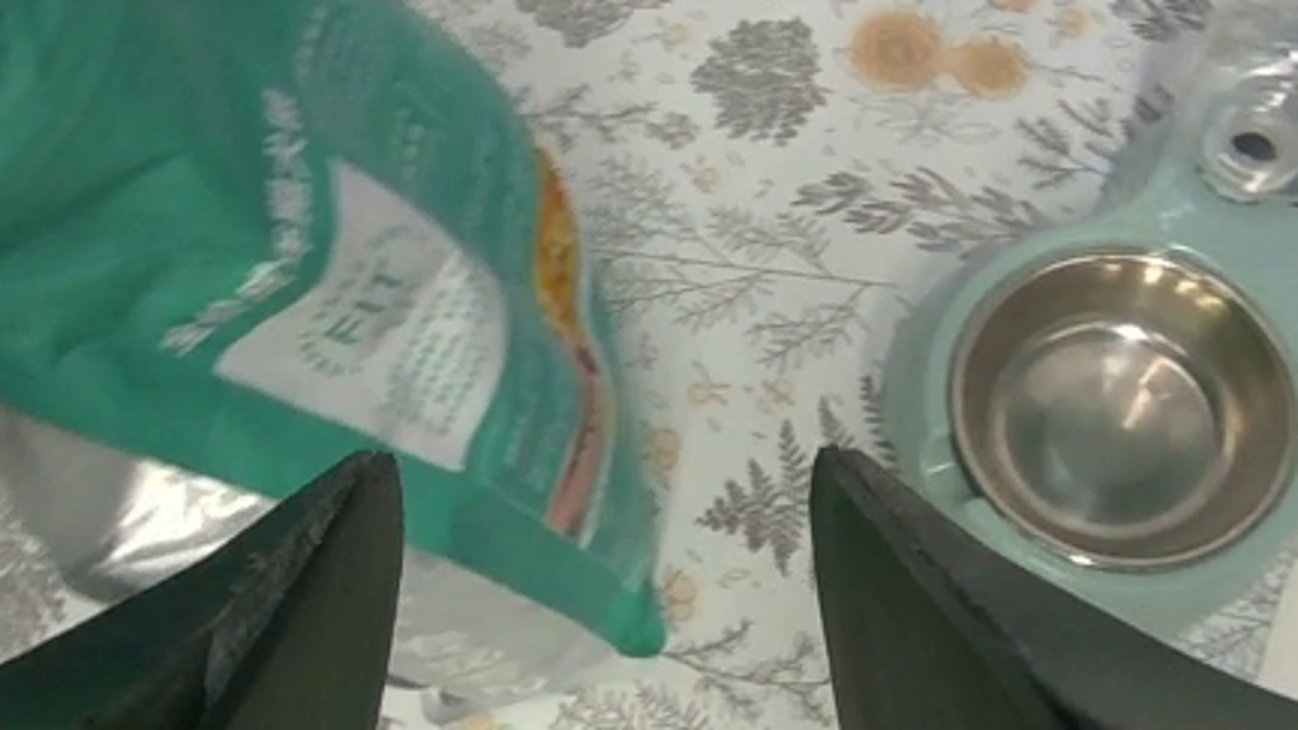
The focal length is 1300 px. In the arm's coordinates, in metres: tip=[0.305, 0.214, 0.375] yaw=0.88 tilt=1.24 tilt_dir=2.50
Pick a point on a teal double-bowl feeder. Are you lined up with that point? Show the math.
Teal double-bowl feeder: at (1293, 262)
Spot straight below the gripper: (761, 706)
Error right in the picture ≈ 0.199 m
Error up in the picture ≈ 0.145 m
Picture right, in the arm's axes = (cos(yaw), sin(yaw)) = (cos(0.88), sin(0.88)) = (0.637, 0.771)
Picture up, in the arm's axes = (-sin(yaw), cos(yaw)) = (-0.771, 0.637)
Move = error right * picture right + error up * picture up = 0.199 * (0.637, 0.771) + 0.145 * (-0.771, 0.637) = (0.015, 0.246) m
Goal = tip + move = (0.305, 0.214) + (0.015, 0.246) = (0.320, 0.460) m
Distance to move = sqrt(0.015^2 + 0.246^2) = 0.246 m
Lined up (within 0.02 m)? 0.246 >= 0.02, so no
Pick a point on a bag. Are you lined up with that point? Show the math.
Bag: at (226, 235)
Spot straight below the gripper: (761, 706)
Error right in the picture ≈ -0.071 m
Error up in the picture ≈ 0.056 m
Picture right, in the arm's axes = (cos(yaw), sin(yaw)) = (cos(0.88), sin(0.88)) = (0.637, 0.771)
Picture up, in the arm's axes = (-sin(yaw), cos(yaw)) = (-0.771, 0.637)
Move = error right * picture right + error up * picture up = -0.071 * (0.637, 0.771) + 0.056 * (-0.771, 0.637) = (-0.088, -0.019) m
Goal = tip + move = (0.305, 0.214) + (-0.088, -0.019) = (0.217, 0.195) m
Distance to move = sqrt((-0.088)^2 + (-0.019)^2) = 0.090 m
Lined up (within 0.02 m)? 0.090 >= 0.02, so no
